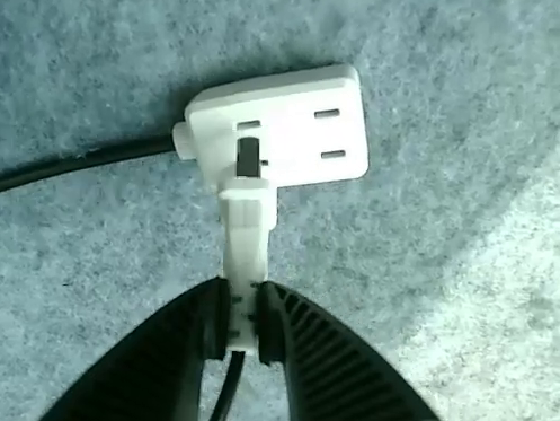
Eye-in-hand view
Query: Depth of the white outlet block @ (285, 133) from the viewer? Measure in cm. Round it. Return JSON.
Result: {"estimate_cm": 13}
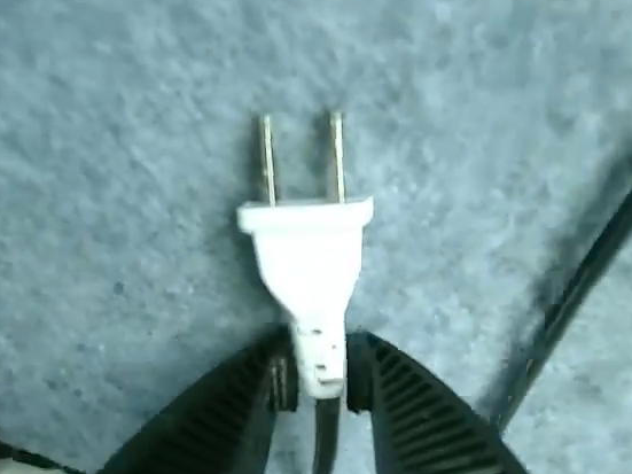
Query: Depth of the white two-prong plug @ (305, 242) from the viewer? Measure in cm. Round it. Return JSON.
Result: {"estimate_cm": 9}
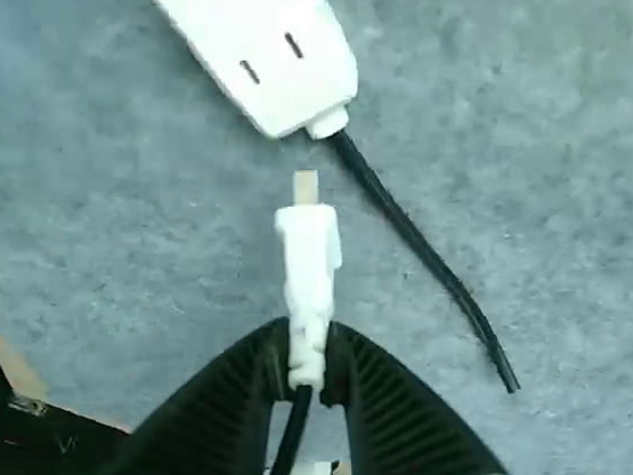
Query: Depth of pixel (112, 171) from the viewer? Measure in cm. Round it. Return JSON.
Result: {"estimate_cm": 16}
